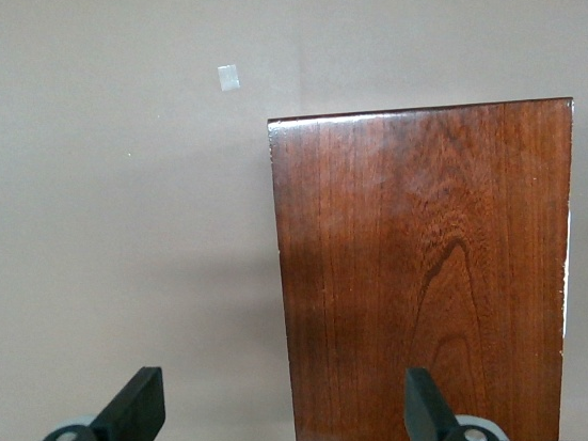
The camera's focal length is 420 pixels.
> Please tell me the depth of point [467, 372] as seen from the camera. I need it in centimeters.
Somewhere near 37.8 cm.
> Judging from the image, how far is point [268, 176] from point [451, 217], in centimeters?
It comes to 27.2 cm.
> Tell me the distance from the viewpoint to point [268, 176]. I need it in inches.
I'd estimate 22.1 in.
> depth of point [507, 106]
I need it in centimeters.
Around 34.3 cm.
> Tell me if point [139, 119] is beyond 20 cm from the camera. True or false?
True.
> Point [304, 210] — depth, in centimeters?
I'd estimate 35.6 cm.
